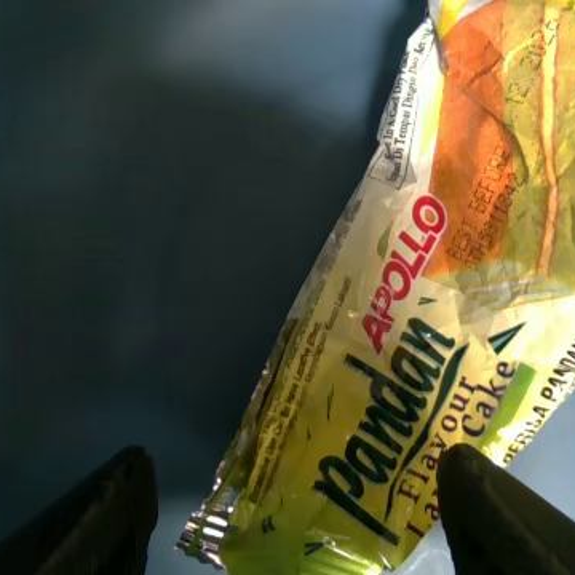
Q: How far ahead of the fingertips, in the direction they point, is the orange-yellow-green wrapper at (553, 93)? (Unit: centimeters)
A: Around 2.2 cm.
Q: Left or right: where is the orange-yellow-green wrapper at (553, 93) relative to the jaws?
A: Right.
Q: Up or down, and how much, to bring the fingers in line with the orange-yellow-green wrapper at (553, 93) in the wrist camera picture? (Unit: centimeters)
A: 6.4 cm up.
